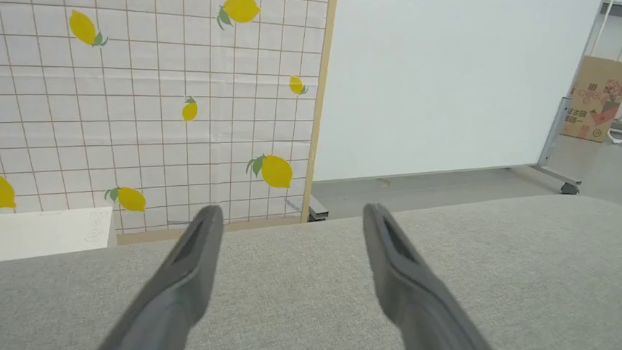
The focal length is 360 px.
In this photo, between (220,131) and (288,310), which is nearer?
(288,310)

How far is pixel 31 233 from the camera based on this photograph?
629 mm

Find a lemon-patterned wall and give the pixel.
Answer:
(33,88)

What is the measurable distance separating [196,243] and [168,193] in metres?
0.757

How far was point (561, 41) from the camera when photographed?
1365 millimetres

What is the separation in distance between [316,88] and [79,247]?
0.591 metres

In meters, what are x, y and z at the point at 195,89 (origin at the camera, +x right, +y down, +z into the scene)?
(-0.239, -0.177, 0.727)

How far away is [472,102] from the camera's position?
4.289ft

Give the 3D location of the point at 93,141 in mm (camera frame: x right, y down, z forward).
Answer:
(-437, -69, 681)

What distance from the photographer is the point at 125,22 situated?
2.057 ft

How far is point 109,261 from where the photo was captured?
0.282 metres

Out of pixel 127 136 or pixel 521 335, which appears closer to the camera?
pixel 521 335

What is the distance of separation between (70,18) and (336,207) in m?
0.850

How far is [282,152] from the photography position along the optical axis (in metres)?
0.869

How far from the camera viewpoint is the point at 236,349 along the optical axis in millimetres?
210

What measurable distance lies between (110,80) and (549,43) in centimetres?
142.6

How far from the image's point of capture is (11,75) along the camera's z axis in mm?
581

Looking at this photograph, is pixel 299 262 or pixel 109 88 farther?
pixel 109 88
